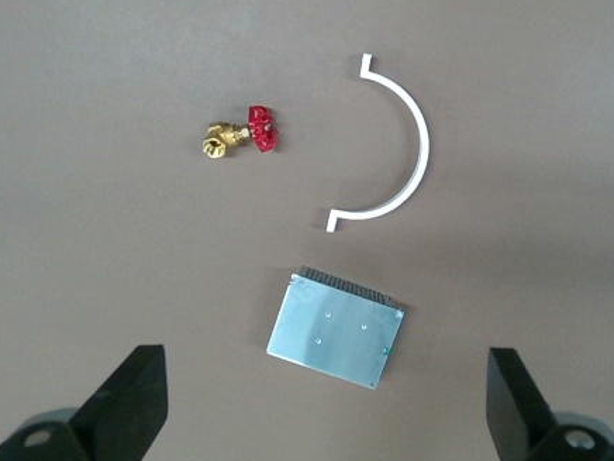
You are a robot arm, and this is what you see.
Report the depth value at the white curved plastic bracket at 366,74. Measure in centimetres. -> 58.7 centimetres.
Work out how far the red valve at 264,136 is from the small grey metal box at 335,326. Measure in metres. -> Roughly 0.223 metres in a straight line.
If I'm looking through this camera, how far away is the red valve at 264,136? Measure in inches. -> Approximately 22.5 inches.
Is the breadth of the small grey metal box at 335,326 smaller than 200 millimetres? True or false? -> true
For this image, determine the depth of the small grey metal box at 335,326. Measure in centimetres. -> Depth: 60.4 centimetres.
